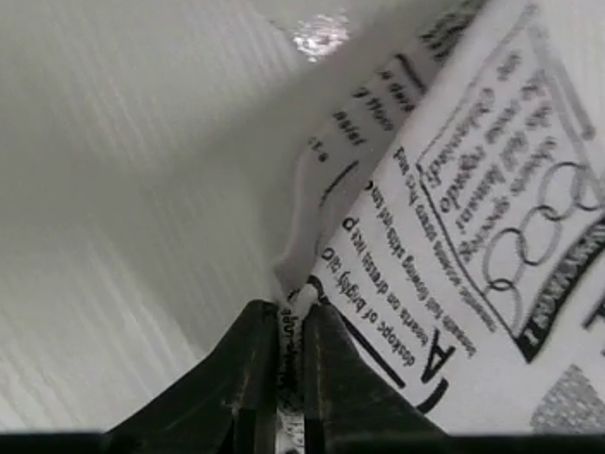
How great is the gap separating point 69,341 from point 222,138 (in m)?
0.065

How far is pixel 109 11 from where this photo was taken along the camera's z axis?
150 mm

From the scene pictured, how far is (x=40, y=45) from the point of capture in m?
0.147

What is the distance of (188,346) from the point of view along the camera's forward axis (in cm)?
18.5

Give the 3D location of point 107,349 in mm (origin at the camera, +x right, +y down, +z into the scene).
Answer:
(-51, 32, 178)

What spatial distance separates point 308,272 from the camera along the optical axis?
0.608 ft

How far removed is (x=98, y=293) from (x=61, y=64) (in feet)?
0.186

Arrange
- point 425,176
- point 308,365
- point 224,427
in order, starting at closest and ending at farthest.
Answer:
point 224,427
point 308,365
point 425,176

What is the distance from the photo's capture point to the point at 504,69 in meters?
0.186

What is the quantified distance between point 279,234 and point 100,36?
0.067 m

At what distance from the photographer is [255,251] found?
0.183 m

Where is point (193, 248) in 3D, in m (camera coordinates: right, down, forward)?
(-0.028, 0.006, 0.176)

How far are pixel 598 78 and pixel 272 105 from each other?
0.346 ft

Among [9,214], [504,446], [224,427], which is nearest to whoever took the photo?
[504,446]

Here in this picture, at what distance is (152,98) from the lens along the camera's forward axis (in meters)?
0.160

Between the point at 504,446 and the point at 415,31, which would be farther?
the point at 415,31

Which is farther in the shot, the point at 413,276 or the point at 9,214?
the point at 413,276

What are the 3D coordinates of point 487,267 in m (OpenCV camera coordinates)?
(0.056, 0.012, 0.201)

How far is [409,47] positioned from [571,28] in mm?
54

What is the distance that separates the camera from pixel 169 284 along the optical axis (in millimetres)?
177

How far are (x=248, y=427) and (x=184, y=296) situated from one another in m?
0.104

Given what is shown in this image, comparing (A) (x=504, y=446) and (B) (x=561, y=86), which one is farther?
(B) (x=561, y=86)

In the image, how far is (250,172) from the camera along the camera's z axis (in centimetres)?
17.5
